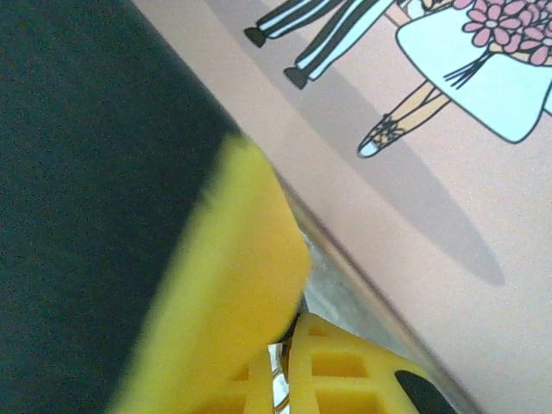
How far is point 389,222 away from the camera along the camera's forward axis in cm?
15.6

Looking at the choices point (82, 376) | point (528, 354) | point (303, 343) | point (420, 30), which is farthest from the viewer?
point (420, 30)

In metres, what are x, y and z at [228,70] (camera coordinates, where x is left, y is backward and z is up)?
(0.026, -0.179, 0.073)

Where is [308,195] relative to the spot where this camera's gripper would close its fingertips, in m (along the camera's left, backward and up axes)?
(-0.014, -0.070, 0.041)

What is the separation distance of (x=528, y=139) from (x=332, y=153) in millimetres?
87

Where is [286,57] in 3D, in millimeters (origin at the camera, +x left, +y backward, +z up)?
(-5, -173, 78)

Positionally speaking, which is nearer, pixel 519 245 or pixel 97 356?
pixel 97 356

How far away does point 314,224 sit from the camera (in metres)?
0.161

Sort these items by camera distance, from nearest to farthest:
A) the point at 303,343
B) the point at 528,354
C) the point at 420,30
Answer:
the point at 303,343, the point at 528,354, the point at 420,30

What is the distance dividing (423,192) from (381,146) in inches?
1.15

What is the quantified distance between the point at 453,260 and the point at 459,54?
0.318 feet

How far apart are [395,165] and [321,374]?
11.2 cm

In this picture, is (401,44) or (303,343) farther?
(401,44)

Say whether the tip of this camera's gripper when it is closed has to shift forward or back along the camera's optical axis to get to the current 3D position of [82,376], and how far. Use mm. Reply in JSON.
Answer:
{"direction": "back", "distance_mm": 62}

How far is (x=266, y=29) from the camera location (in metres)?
0.177

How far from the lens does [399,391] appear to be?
5.7 centimetres

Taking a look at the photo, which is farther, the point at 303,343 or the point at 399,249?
the point at 399,249

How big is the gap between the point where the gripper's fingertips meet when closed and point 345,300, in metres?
0.069

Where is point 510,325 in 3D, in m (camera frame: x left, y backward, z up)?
(-0.099, -0.142, -0.050)

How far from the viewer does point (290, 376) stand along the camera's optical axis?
0.202ft

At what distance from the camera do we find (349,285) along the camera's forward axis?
155 millimetres

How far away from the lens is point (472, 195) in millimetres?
151

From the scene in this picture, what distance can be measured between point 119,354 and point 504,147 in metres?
0.171

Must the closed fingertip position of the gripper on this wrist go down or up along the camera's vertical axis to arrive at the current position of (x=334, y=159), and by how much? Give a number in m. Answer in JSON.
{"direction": "up", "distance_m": 0.058}

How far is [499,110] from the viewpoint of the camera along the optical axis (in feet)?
0.499

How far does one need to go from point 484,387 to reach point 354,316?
0.196ft

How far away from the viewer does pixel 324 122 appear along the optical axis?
0.166 meters
